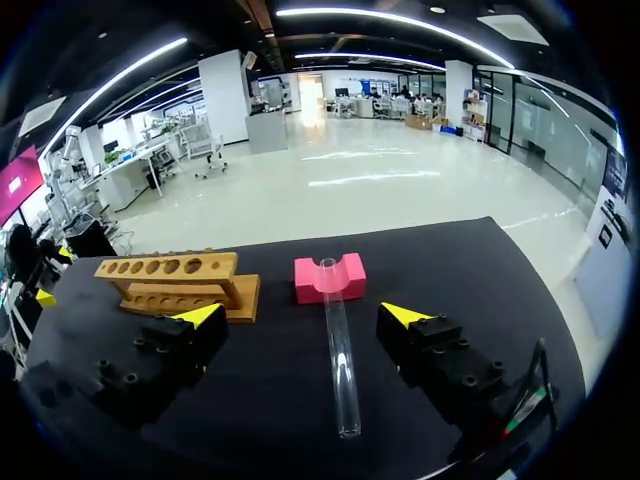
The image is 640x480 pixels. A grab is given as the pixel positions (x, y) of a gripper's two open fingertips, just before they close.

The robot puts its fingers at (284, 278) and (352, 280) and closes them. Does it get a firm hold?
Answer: No

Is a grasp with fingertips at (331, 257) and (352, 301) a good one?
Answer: Yes

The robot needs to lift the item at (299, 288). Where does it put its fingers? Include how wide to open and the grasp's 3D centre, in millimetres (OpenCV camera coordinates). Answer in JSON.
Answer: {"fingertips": [[317, 256], [319, 308]], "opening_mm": 86, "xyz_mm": [14, 59, 261]}

